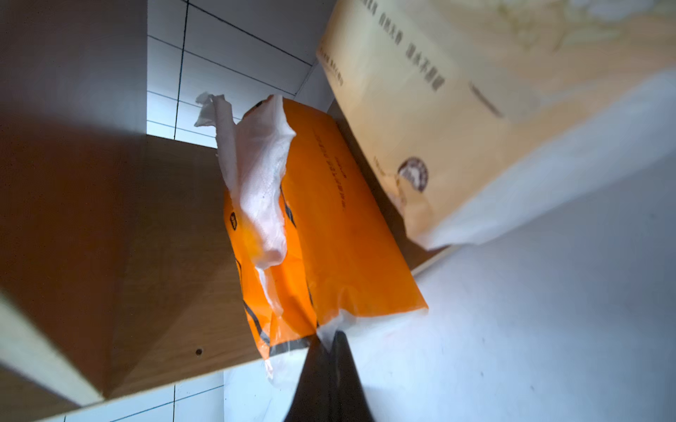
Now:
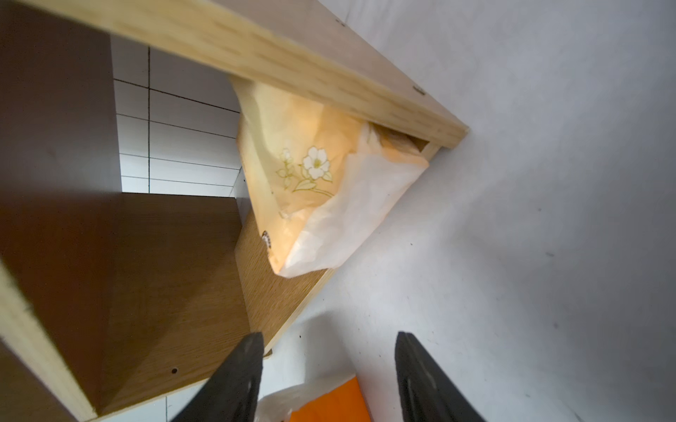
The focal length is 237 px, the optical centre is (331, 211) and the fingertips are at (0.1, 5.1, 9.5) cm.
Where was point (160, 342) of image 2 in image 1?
[183, 314]
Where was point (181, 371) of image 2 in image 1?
[206, 353]
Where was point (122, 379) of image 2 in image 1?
[137, 355]
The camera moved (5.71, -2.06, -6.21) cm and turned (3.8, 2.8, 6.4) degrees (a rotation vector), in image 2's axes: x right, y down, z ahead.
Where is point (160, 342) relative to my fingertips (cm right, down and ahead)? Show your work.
Same point in image 1: (183, 314)
Lens distortion: small
Corrected for the turn = (183, 314) rotated by (-3.8, -2.8, -6.4) degrees = (175, 355)
Shift in x = 175 - 160 = 15 px
Pixels from centre = 175 - 331 = -156 px
Depth = (focal length * move right - pixels from centre * move ahead) / shift = (237 * 5.71 - (-156) * (-6.21)) / 15 = (1353.27 - 968.76) / 15 = 384.51 / 15 = 25.6 cm
Right of the camera ~ -18.4 cm
Down from the camera ~ 13.3 cm
Offset = (right, down, depth) - fingertips = (-18.4, 13.3, 25.6) - (0.1, 5.1, 9.5) = (-18.5, 8.2, 16.1) cm
Would the fingertips close on that exact spot? no
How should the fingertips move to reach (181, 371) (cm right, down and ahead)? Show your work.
Same point in image 1: (206, 353)
Lens distortion: small
Corrected for the turn = (206, 353) rotated by (-3.8, -2.8, -6.4) degrees = (204, 394)
Shift in x = 204 - 181 = 23 px
Pixels from centre = 204 - 331 = -127 px
Depth = (focal length * move right - pixels from centre * move ahead) / shift = (237 * 5.71 - (-127) * (-6.21)) / 23 = (1353.27 - 788.67) / 23 = 564.6 / 23 = 24.5 cm
Right of the camera ~ -15.6 cm
Down from the camera ~ 15.6 cm
Offset = (right, down, depth) - fingertips = (-15.6, 15.6, 24.5) - (0.1, 5.1, 9.5) = (-15.7, 10.5, 15.0) cm
Would the fingertips close on that exact spot? no
